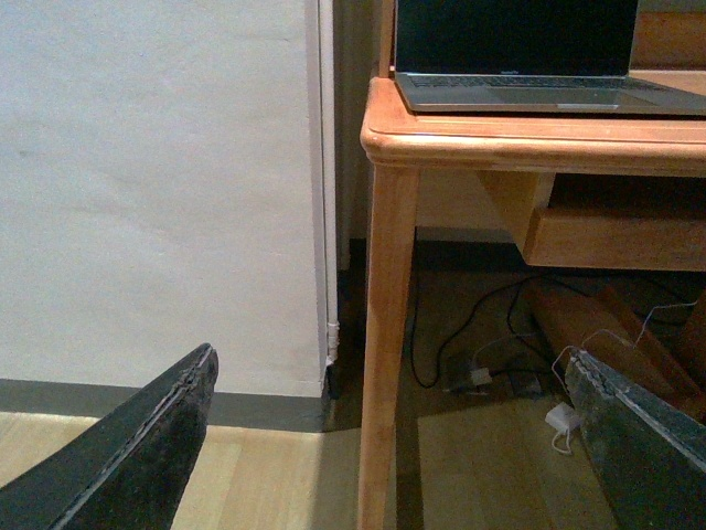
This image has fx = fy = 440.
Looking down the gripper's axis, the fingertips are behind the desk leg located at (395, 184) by 27.1 cm.
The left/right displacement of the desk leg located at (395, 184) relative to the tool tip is 2.7 cm right.
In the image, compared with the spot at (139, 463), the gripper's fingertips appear higher.
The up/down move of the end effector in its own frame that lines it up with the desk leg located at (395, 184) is 5.0 cm down.
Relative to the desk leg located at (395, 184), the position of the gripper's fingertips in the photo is lower.
